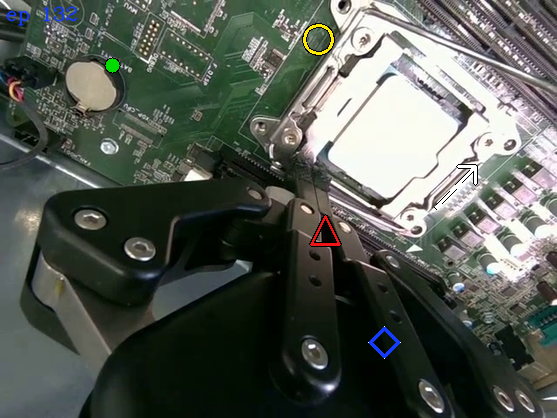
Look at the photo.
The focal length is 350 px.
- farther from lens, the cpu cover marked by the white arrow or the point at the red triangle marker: The cpu cover marked by the white arrow
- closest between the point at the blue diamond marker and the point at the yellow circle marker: The point at the blue diamond marker
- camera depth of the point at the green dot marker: 138 millimeters
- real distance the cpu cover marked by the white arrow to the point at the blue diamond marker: 111 millimeters
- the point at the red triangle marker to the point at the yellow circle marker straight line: 73 millimeters
